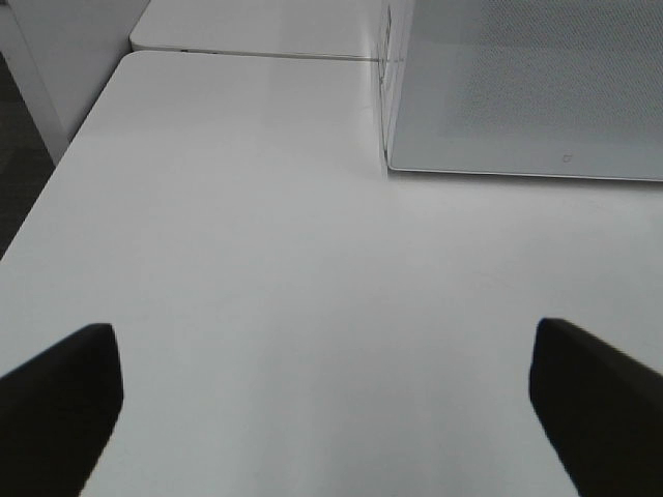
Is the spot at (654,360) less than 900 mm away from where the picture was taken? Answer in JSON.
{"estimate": true}
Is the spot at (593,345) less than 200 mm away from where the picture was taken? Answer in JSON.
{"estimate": true}
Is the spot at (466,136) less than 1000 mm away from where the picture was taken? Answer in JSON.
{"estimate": true}
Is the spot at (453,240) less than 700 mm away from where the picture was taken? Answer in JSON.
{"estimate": true}
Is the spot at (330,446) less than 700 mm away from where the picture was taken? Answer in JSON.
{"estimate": true}
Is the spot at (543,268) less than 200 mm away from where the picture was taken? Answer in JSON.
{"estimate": false}
